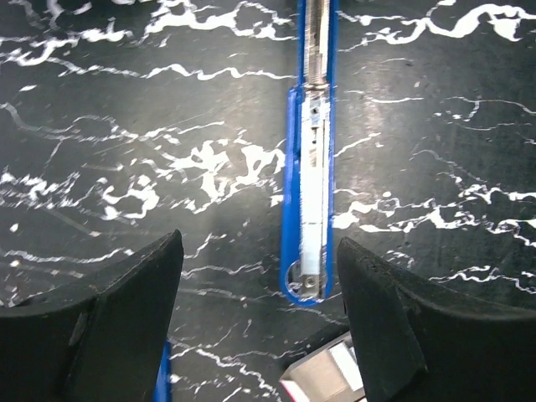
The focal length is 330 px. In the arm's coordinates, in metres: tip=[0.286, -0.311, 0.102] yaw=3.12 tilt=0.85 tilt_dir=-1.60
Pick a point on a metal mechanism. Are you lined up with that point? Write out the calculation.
Metal mechanism: at (306, 239)
Going straight down, the gripper lands at: (259, 227)
Offset right in the image ≈ 0.029 m
Offset up in the image ≈ -0.004 m
Image right, in the arm's axes = (cos(yaw), sin(yaw)) = (cos(3.12), sin(3.12)) = (-1.000, 0.022)
Image up, in the arm's axes = (-sin(yaw), cos(yaw)) = (-0.022, -1.000)
Move = offset right × image right + offset up × image up = 0.029 × (-1.000, 0.022) + (-0.004) × (-0.022, -1.000) = (-0.029, 0.005) m
Goal = tip + move = (0.286, -0.311) + (-0.029, 0.005) = (0.257, -0.306) m
Distance to move = √((-0.029)² + 0.005²) = 0.029 m
Lined up (within 0.02 m)? 0.029 ≥ 0.02, so no
